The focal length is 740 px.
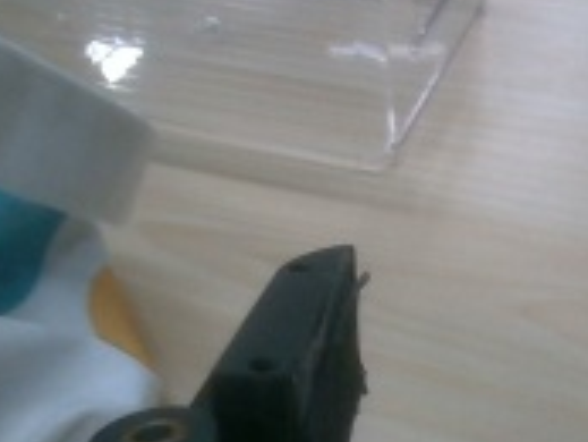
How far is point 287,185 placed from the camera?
0.303m

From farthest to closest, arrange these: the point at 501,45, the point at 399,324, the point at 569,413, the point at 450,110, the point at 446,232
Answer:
1. the point at 501,45
2. the point at 450,110
3. the point at 446,232
4. the point at 399,324
5. the point at 569,413

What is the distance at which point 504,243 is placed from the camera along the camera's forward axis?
0.261 metres

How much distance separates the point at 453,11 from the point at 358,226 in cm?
16.1

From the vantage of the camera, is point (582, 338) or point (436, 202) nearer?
point (582, 338)

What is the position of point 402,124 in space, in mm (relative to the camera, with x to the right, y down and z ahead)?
(47, -41, 315)

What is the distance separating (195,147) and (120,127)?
15.3 cm

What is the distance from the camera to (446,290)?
0.820 ft

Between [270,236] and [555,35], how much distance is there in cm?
18.5

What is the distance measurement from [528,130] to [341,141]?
8.0 cm

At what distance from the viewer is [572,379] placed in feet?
0.710

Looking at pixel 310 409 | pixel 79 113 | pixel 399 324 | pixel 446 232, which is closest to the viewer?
pixel 310 409

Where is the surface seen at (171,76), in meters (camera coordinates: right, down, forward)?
(-0.055, -0.068, 0.372)

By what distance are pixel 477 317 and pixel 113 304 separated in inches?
4.56

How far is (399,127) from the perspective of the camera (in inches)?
12.21

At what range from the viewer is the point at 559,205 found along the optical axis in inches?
10.67

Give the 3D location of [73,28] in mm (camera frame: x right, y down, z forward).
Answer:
(-99, -88, 375)

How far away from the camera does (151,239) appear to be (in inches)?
11.53

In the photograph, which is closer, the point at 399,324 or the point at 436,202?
the point at 399,324

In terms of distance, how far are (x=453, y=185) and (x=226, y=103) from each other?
11.7 centimetres

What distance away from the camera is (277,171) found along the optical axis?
310mm

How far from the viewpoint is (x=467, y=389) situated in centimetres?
22.1

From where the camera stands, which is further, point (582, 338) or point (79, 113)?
point (582, 338)
